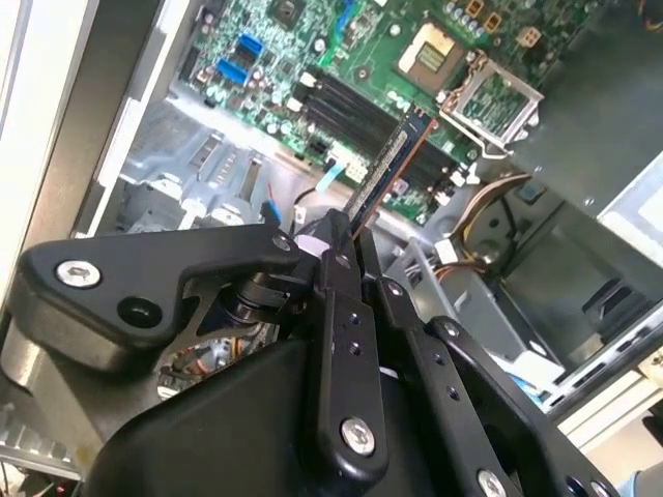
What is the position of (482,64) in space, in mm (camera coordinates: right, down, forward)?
(118, -143, 317)

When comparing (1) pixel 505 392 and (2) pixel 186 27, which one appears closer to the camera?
(1) pixel 505 392

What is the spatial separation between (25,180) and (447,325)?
19.6 cm

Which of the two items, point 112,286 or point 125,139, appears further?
point 125,139

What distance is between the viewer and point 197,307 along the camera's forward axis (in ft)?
0.300

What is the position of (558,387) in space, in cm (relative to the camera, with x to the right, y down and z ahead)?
(16.3, 10.0, 29.1)

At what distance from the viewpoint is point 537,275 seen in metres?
0.384

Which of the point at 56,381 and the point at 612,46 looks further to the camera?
the point at 612,46

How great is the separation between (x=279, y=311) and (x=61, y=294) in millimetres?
54

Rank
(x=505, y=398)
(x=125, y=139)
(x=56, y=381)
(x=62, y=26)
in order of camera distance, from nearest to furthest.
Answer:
(x=56, y=381)
(x=505, y=398)
(x=62, y=26)
(x=125, y=139)

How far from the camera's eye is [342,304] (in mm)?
95

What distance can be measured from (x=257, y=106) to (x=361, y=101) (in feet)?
0.271

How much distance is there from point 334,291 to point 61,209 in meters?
0.166

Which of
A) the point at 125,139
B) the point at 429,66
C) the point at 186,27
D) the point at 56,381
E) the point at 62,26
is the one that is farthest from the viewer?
the point at 429,66

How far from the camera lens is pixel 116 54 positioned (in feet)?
0.547

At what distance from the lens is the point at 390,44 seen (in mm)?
311

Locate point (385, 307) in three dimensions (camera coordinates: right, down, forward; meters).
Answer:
(0.015, 0.016, 0.112)

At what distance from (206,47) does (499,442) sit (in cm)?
31.4

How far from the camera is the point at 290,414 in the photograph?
7.0 cm

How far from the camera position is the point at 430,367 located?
88mm

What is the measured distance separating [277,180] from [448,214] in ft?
0.546

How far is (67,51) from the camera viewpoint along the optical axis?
164 millimetres

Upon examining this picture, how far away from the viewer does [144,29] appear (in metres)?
0.164
